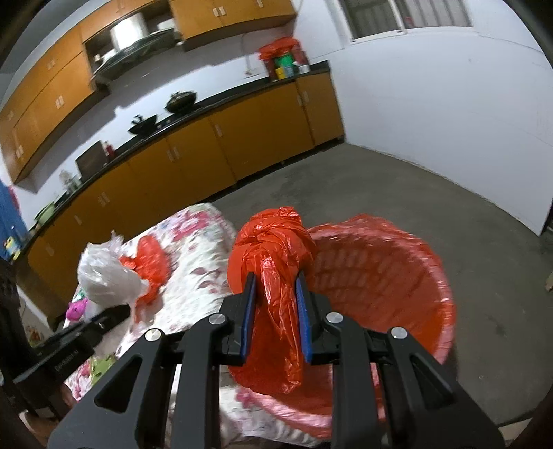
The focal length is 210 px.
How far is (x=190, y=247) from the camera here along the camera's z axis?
0.415m

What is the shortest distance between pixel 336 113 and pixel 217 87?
121.8cm

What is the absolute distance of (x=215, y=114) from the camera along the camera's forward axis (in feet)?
4.789

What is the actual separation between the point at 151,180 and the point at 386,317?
5.822 feet

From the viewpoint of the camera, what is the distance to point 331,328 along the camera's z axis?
0.236 feet

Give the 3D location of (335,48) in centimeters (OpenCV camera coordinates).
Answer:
(50.0, -149.2, 130.3)

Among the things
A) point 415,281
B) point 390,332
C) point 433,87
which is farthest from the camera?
point 433,87

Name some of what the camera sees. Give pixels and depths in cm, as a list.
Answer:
- red basket (397, 276): 27.9 cm

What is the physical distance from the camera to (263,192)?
1.649 meters

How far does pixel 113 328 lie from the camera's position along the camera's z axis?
12.7cm

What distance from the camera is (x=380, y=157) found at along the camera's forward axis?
5.015ft

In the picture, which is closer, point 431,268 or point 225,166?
point 431,268

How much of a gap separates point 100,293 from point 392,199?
4.216ft

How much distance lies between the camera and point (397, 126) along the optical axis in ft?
4.110

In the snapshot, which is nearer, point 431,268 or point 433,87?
point 431,268

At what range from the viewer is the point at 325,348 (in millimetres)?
65

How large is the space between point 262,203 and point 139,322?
1.299m

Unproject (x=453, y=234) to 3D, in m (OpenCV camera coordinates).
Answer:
(0.836, 0.048, 0.746)
